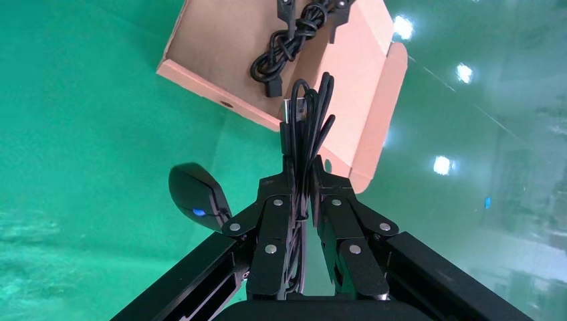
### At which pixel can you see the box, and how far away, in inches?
x=207, y=40, 14.4 in

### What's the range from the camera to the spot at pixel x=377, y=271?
3.1 in

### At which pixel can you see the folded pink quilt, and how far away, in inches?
no folded pink quilt in this image

